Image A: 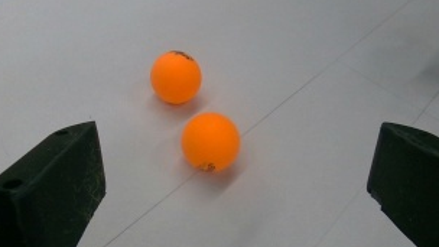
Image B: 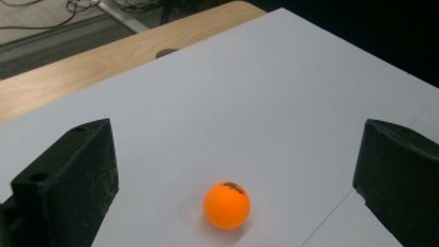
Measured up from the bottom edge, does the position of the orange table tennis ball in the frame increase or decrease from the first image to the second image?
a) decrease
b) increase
a
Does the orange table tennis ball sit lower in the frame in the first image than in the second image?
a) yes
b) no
b
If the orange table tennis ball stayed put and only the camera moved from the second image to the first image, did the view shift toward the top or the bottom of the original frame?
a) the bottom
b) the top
a
